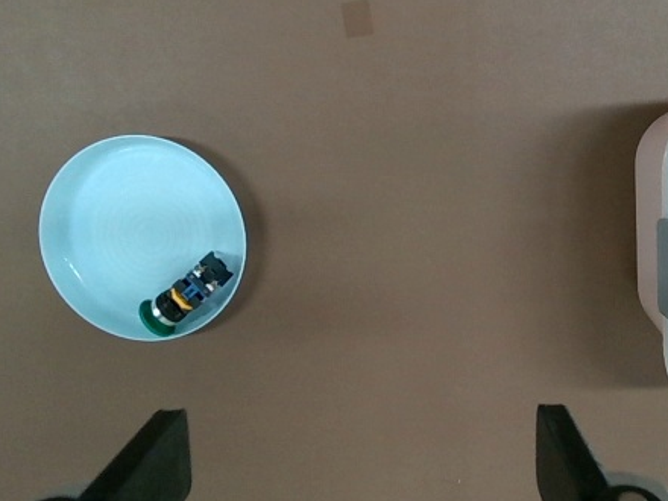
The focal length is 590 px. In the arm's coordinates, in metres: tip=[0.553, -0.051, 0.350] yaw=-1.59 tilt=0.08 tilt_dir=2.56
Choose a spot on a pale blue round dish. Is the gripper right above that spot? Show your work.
Pale blue round dish: at (137, 207)
Spot straight below the gripper: (409, 201)
Offset right in the image ≈ -0.246 m
Offset up in the image ≈ -0.001 m
Image right, in the arm's axes = (cos(yaw), sin(yaw)) = (cos(-1.59), sin(-1.59)) = (-0.019, -1.000)
Image up, in the arm's axes = (-sin(yaw), cos(yaw)) = (1.000, -0.019)
Move = offset right × image right + offset up × image up = -0.246 × (-0.019, -1.000) + (-0.001) × (1.000, -0.019) = (0.004, 0.246) m
Target = tip + move = (0.553, -0.051) + (0.004, 0.246) = (0.557, 0.195) m
Distance to move = √(0.004² + 0.246²) = 0.246 m
Lined up (within 0.02 m)? 0.246 ≥ 0.02, so no
